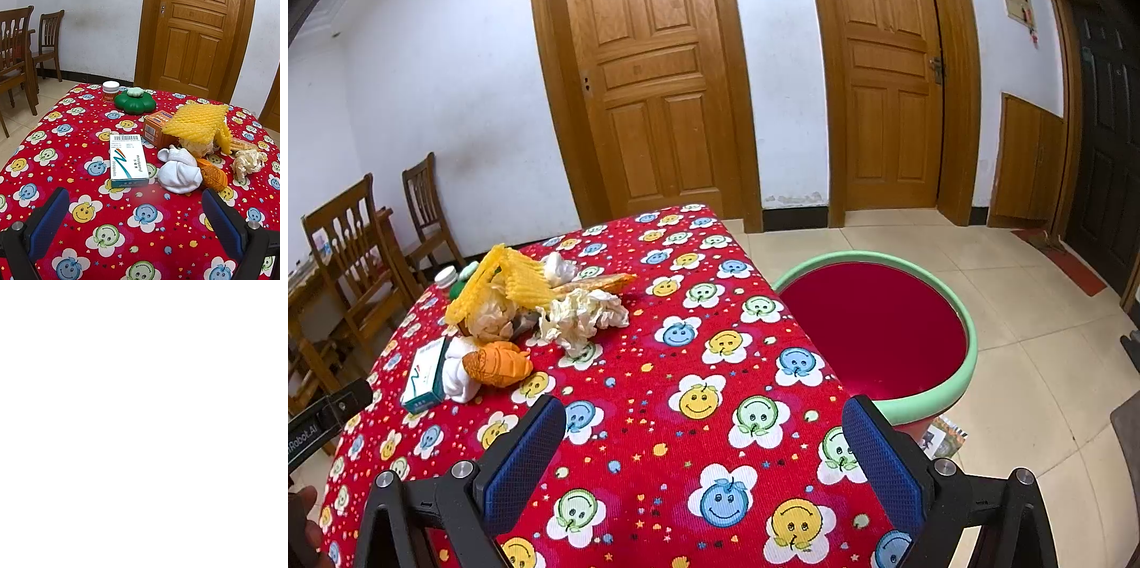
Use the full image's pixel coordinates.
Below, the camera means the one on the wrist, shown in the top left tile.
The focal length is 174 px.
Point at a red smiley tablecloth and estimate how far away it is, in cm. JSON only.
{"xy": [110, 236], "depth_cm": 16.7}
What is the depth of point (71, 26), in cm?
153.9
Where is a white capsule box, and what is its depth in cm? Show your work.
Location: (127, 160)
Edge pixels: (110, 161), (145, 159)
Size in the image = sqrt((145 - 110)**2 + (161 - 159)**2) = 35 px
Real size ~ 4.8 cm
Depth = focal length * real size / size in the image = 174 * 4.8 / 35 = 23.9 cm
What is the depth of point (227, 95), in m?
1.43
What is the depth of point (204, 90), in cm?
167.9
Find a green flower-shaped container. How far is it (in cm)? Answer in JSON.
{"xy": [135, 100], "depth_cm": 37.5}
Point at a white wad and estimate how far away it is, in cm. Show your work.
Location: (178, 170)
Edge pixels: (157, 180), (195, 161)
Size in the image = sqrt((195 - 157)**2 + (180 - 161)**2) = 42 px
Real size ~ 5.6 cm
Depth = focal length * real size / size in the image = 174 * 5.6 / 42 = 23.2 cm
